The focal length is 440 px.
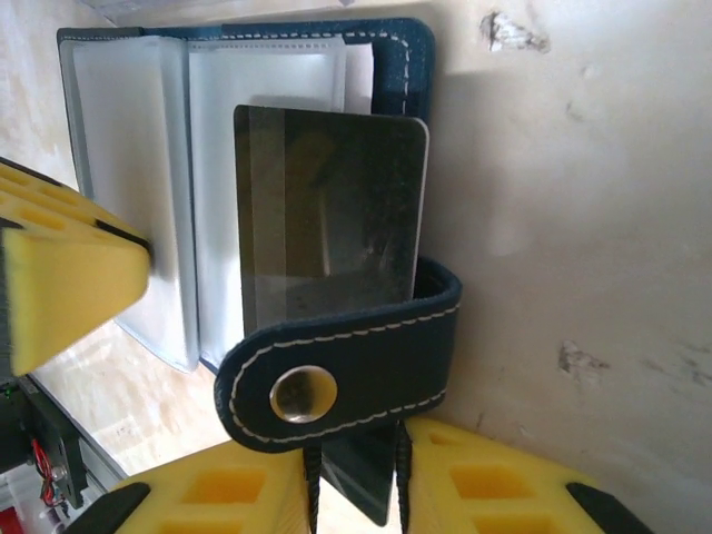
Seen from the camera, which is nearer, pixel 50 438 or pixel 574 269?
pixel 574 269

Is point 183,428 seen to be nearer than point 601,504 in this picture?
No

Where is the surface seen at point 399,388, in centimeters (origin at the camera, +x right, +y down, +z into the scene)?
(0.7, 1.9, 7.2)

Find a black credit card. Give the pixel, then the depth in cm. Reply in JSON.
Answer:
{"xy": [328, 213], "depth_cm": 8.2}

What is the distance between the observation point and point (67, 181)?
0.692 ft

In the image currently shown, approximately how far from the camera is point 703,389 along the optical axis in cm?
6.1

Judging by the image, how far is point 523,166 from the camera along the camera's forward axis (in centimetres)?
7.1

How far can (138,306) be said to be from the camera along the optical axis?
0.149 meters

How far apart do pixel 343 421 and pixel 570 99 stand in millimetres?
59

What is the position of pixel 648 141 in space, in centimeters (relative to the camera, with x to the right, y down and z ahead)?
(4.0, -1.8, 5.9)

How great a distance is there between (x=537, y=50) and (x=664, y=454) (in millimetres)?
65

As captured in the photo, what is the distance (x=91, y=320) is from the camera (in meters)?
0.112

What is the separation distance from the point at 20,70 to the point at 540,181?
26.5 centimetres

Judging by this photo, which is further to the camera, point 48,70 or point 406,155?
point 48,70

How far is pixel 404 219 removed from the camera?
0.236 feet

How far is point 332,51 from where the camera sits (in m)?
0.078

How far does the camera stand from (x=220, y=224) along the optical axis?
0.112m

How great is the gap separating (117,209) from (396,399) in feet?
0.393
